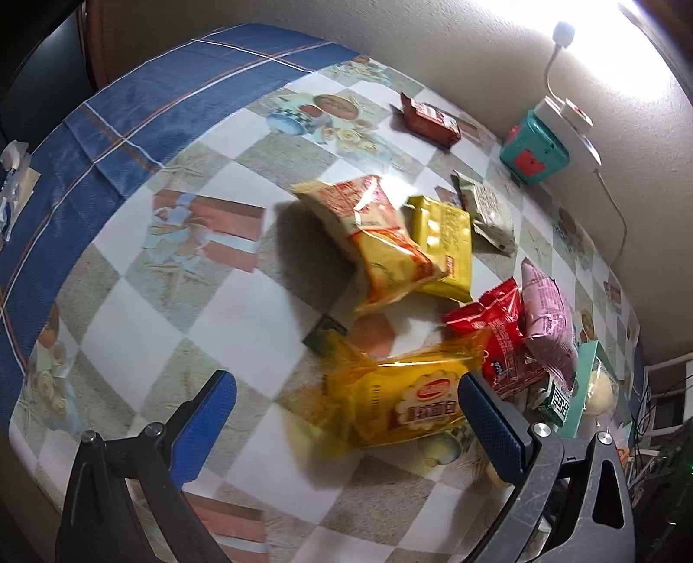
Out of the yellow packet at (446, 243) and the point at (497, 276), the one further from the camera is the point at (497, 276).
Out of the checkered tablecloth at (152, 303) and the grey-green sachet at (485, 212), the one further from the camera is the grey-green sachet.
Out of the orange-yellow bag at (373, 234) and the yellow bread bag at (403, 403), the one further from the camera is the orange-yellow bag.
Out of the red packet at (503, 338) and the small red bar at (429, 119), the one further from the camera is the small red bar.
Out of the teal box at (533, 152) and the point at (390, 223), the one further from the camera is the teal box at (533, 152).
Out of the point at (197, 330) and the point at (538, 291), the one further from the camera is the point at (538, 291).
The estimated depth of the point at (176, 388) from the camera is five inches.
